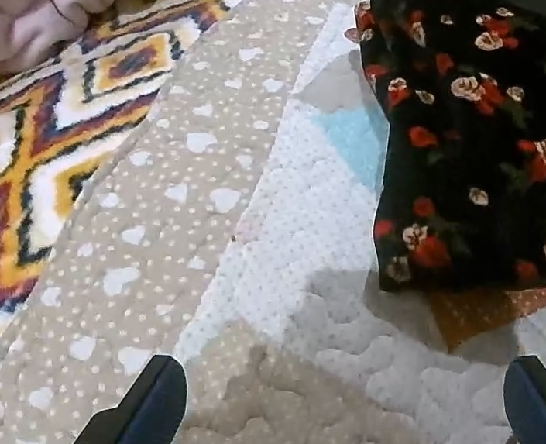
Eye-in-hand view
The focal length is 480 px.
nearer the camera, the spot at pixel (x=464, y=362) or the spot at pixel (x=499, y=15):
the spot at pixel (x=464, y=362)
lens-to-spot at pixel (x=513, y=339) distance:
186 millimeters
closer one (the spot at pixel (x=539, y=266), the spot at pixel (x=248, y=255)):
the spot at pixel (x=539, y=266)
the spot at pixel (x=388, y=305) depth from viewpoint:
202 millimeters
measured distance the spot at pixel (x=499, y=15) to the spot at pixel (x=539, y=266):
137 millimeters
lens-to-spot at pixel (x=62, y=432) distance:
171 millimeters
